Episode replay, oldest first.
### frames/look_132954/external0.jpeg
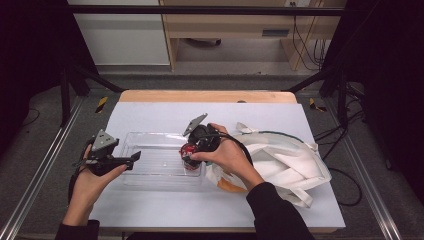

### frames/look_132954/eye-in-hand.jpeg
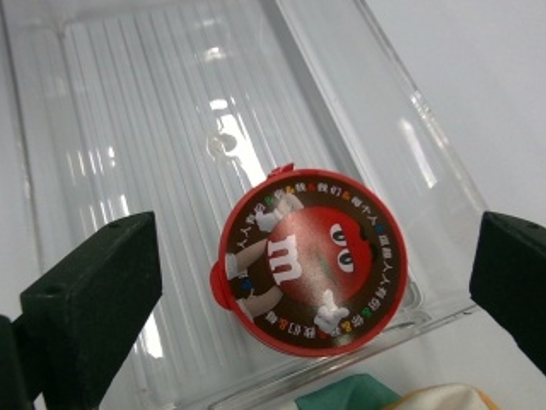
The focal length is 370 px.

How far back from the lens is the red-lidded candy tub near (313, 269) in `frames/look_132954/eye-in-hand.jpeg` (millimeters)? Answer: 120 mm
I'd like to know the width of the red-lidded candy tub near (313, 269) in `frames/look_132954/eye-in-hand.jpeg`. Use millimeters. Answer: 63 mm
